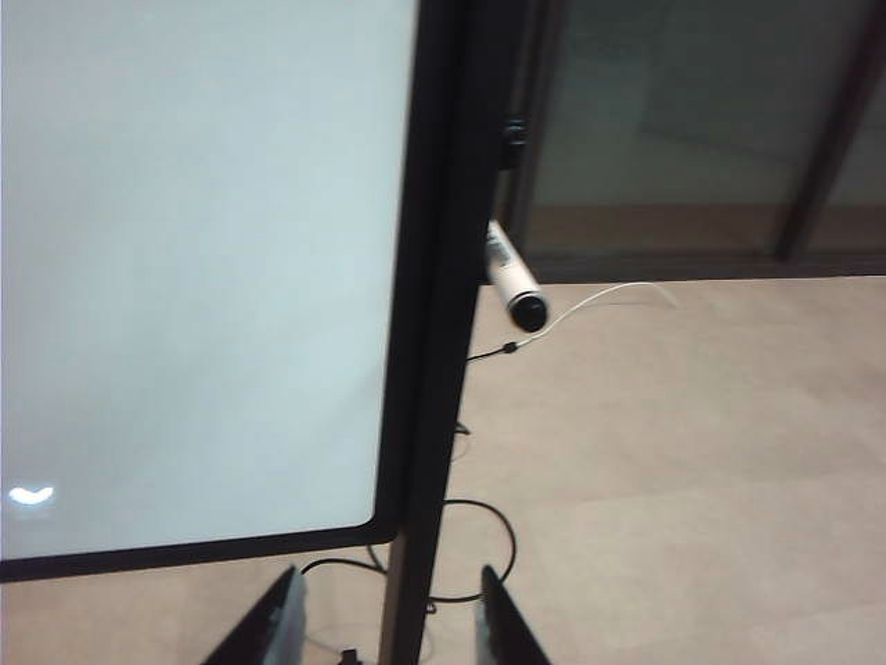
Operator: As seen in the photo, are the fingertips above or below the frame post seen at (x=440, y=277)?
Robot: below
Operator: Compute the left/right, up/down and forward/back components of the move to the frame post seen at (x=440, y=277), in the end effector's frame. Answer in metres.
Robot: right: 0.001 m, down: 0.042 m, forward: 0.183 m
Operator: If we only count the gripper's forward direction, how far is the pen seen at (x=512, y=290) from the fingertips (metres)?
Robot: 0.163 m
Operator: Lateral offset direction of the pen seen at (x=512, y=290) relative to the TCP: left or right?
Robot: right
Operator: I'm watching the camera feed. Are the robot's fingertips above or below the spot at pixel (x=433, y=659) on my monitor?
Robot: above
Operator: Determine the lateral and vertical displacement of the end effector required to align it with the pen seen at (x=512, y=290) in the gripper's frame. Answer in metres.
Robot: right: 0.030 m, down: 0.037 m
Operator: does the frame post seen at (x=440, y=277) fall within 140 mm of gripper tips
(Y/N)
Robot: N
